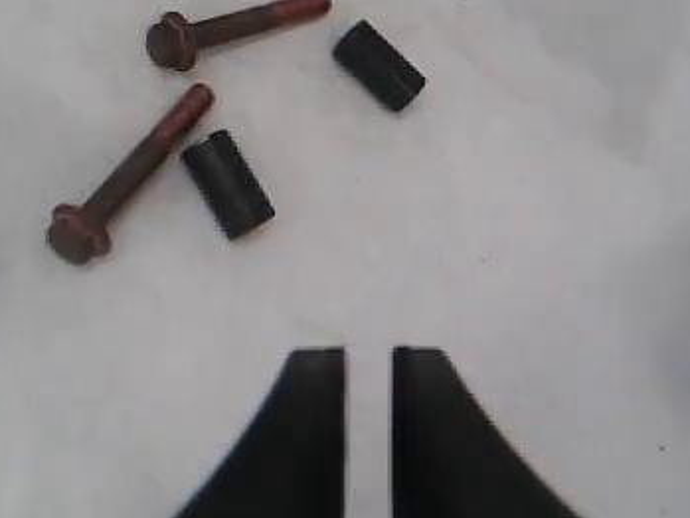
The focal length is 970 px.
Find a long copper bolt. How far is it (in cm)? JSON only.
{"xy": [76, 232], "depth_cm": 28.2}
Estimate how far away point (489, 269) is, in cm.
36.4
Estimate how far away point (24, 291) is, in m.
0.285
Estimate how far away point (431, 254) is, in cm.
35.4
